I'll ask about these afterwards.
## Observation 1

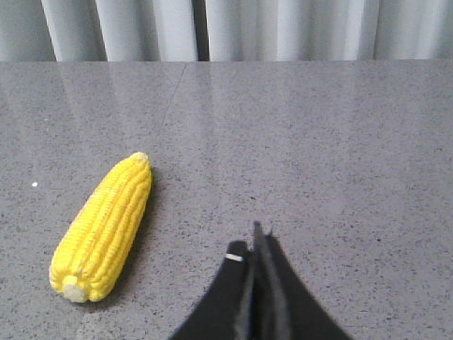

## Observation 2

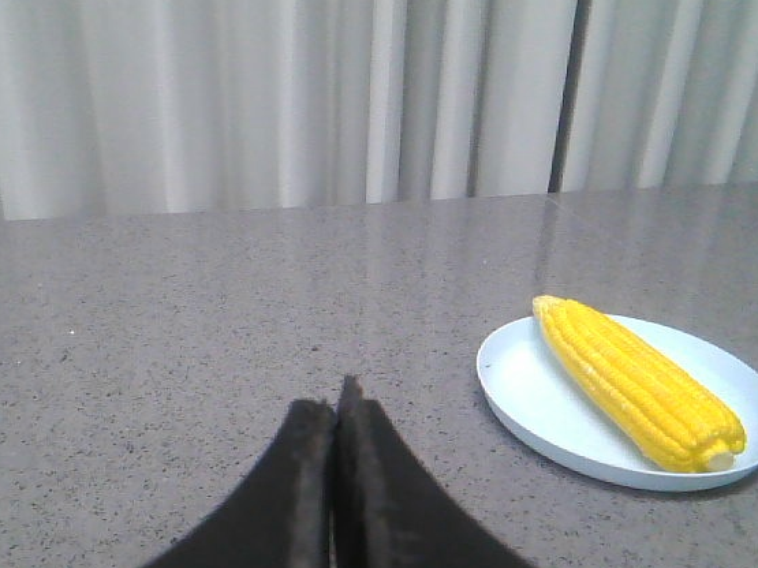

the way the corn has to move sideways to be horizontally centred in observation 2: left.
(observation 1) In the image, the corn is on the left.
